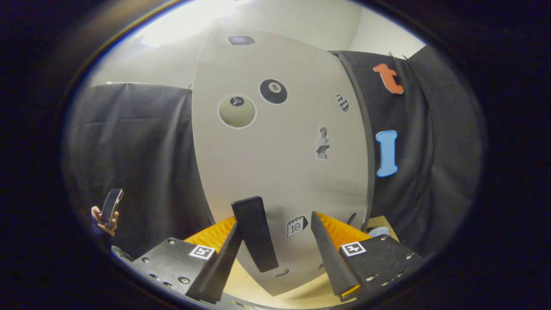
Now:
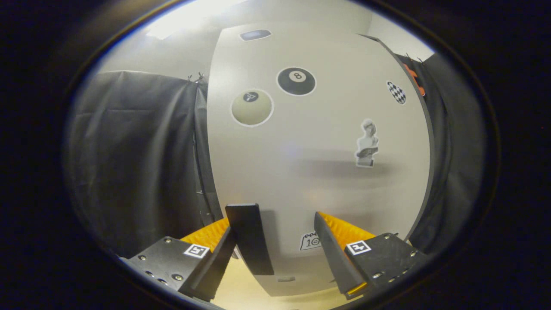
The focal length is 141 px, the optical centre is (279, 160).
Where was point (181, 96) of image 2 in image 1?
[184, 104]
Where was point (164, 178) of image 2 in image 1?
[174, 176]
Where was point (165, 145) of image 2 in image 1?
[173, 148]
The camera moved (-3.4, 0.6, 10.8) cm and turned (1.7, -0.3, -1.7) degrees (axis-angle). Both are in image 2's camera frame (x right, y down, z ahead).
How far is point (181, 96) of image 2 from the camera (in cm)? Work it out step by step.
Match in image 1: (184, 104)
Lens distortion: too large to triangulate
Depth by eye ≈ 52.3 cm
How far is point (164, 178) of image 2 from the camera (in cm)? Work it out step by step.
Match in image 1: (174, 176)
Lens distortion: too large to triangulate
Depth by eye ≈ 43.7 cm
